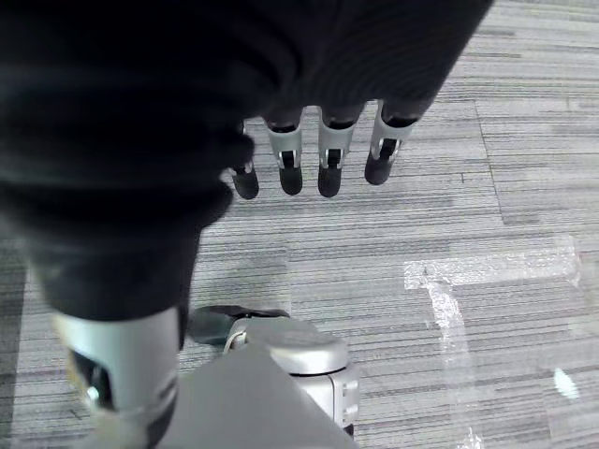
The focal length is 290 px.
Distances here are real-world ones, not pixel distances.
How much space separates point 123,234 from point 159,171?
0.049 ft

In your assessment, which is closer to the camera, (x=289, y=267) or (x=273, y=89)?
(x=273, y=89)

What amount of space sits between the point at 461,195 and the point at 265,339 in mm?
572

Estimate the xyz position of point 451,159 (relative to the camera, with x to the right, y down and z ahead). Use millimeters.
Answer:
(357, -171, 636)

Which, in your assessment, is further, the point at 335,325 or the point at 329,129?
the point at 335,325

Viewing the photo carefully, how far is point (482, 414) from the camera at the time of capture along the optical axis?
0.543m

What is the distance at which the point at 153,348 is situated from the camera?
7.8cm

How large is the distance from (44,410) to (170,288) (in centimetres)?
66.9

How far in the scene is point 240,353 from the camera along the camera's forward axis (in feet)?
0.662

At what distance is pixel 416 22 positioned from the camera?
6.3cm

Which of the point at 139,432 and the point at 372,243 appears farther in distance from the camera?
the point at 372,243

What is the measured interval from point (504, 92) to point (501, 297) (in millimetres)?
464

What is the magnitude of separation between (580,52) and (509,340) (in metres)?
0.732

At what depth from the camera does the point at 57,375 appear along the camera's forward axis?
0.533 metres

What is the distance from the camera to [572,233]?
62.2cm

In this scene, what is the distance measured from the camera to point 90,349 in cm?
7.0

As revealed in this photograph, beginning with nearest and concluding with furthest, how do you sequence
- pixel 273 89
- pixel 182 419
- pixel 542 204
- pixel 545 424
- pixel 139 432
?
pixel 273 89 < pixel 139 432 < pixel 182 419 < pixel 545 424 < pixel 542 204

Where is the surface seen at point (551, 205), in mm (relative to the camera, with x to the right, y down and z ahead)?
(570, -72, 630)

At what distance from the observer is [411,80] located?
0.273 ft

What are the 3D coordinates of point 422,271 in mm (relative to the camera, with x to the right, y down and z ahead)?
(272, 65, 587)

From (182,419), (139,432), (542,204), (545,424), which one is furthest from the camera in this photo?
(542,204)

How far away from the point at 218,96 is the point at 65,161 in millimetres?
31

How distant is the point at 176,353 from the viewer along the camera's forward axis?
8.6 centimetres
